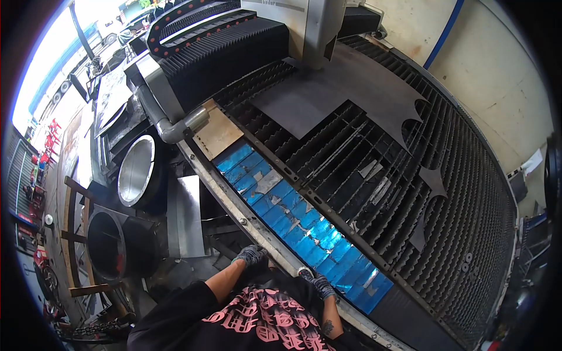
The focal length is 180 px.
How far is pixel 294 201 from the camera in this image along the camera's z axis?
0.823 m

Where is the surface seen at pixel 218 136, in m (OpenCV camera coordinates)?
(-0.347, -0.218, 0.890)

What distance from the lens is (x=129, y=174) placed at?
1236mm

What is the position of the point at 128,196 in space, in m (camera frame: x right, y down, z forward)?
(-1.424, 0.167, 1.188)

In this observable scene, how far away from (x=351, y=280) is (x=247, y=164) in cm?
75.8

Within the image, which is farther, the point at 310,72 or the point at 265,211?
the point at 310,72

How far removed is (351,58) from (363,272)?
165.0 centimetres

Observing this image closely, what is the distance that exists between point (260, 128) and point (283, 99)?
0.258 metres

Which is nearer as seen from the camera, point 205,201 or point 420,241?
point 420,241

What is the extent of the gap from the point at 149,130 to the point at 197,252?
1.277 meters

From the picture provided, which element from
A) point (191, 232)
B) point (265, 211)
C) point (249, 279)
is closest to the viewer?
point (249, 279)

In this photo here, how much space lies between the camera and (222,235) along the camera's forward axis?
145.9 cm

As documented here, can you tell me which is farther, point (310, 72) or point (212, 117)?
point (310, 72)

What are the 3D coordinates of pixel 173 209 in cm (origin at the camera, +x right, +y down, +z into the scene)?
(-99.6, 28.5, 138.3)

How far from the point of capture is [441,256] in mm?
705

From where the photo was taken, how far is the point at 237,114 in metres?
1.012

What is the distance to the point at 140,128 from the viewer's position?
4.606 feet

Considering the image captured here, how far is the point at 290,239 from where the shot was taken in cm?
75.9

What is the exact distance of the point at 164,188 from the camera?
1.411 m

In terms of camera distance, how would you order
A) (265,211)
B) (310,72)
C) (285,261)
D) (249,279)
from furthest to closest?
(310,72) > (265,211) > (285,261) > (249,279)

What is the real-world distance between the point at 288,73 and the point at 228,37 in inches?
20.84

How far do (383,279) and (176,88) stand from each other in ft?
4.521

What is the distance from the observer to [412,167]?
1.109 metres
